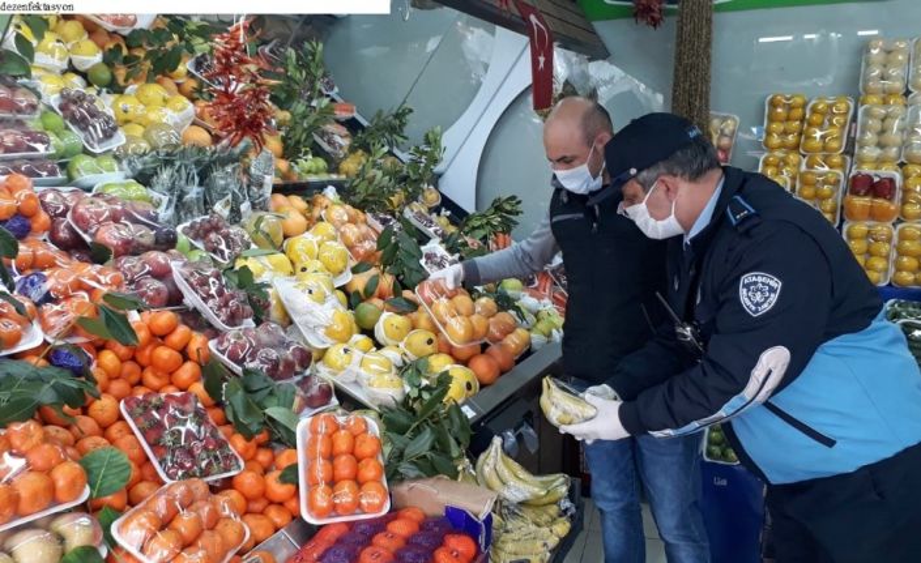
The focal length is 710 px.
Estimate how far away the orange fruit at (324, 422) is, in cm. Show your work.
Edges: (310, 424), (338, 424)
Real size ≈ 8.4 cm
Size in the image = 338 − 310 = 28 px
Depth = focal length × real size ÷ size in the image = 710 × 8.4 ÷ 28 = 213.0 cm
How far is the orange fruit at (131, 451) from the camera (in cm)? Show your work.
Edges: (117, 438), (143, 463)
Real size ≈ 9.5 cm
Size in the image = √((143 − 117)² + (463 − 438)²) = 36 px
Depth = focal length × real size ÷ size in the image = 710 × 9.5 ÷ 36 = 187.4 cm
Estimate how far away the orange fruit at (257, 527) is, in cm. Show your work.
Edges: (249, 513), (259, 543)
Real size ≈ 8.4 cm
Size in the image = √((259 − 249)² + (543 − 513)²) = 32 px
Depth = focal length × real size ÷ size in the image = 710 × 8.4 ÷ 32 = 186.4 cm
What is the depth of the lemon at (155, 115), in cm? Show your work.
Edges: (143, 115), (168, 115)
Real size ≈ 12.2 cm
Size in the image = 168 − 143 = 25 px
Depth = focal length × real size ÷ size in the image = 710 × 12.2 ÷ 25 = 346.5 cm
